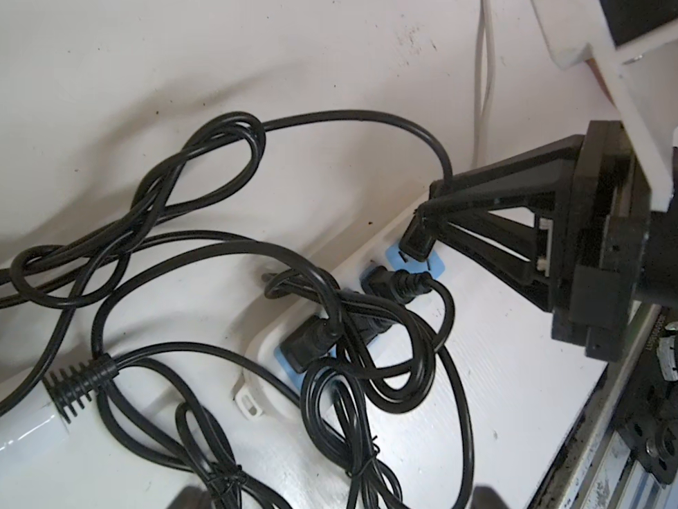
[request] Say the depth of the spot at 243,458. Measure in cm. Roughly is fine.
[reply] 25 cm
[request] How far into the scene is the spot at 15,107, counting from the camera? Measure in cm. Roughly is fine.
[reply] 24 cm
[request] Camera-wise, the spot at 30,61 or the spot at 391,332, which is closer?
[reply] the spot at 30,61
